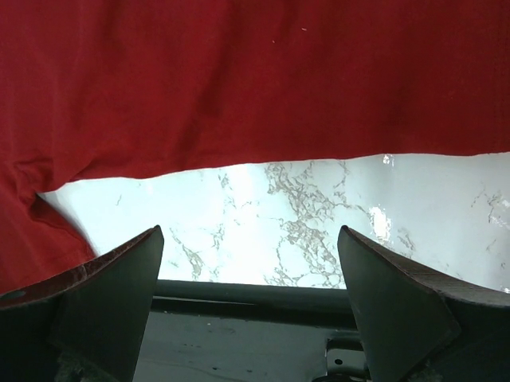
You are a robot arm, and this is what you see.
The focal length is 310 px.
**Question:** How far ahead of the fingertips is the red cloth seen at (119,87), measured along the gripper's pointing direction in inches? Just the number.
**Answer:** 4.7

**Question:** Is the red cloth seen at (119,87) to your left, gripper-wise? (yes/no)
**Answer:** yes

